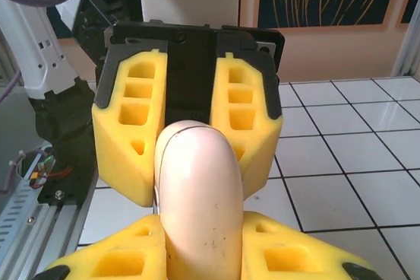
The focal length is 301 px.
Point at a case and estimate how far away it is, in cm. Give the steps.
Position in the image: (199, 219)
Edges: (158, 210), (243, 210)
Apparent span = 243 - 158 = 85 px
Real span ≈ 2.3 cm
Depth = focal length × real span / apparent span = 301 × 2.3 / 85 = 8.1 cm
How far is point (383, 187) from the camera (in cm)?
45.1
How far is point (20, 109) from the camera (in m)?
0.679
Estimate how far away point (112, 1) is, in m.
0.269
